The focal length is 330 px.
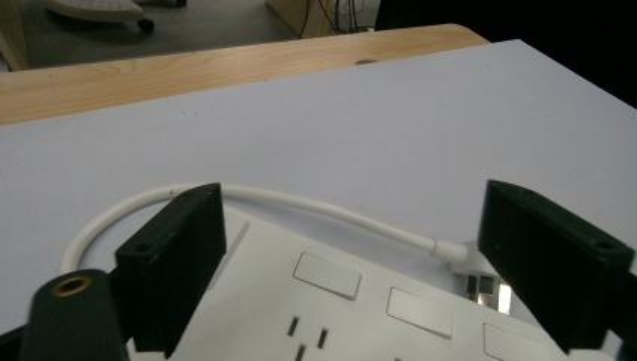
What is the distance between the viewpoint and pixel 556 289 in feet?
0.241

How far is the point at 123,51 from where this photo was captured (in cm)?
136.9

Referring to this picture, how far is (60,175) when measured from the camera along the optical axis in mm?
187

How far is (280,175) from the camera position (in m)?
0.217

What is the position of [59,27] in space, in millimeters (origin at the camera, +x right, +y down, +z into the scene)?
(-1125, -663, 1402)

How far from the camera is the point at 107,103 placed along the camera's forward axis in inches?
10.33

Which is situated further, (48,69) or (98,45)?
(98,45)

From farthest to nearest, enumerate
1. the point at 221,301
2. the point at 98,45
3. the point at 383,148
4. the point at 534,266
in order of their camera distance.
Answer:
the point at 98,45
the point at 383,148
the point at 221,301
the point at 534,266

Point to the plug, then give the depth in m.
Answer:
(481, 274), 0.166 m

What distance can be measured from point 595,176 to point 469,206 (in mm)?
143

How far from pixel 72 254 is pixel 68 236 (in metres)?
0.021

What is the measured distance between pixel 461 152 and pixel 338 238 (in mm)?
142

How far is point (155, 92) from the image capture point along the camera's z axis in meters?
0.282

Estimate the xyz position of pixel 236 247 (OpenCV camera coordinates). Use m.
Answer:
(-0.038, 0.030, 0.149)

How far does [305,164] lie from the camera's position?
22.8cm

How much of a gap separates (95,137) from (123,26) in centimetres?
165.0

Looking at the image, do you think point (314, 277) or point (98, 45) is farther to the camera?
point (98, 45)

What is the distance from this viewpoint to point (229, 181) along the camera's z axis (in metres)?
0.206

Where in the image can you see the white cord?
(299, 200)
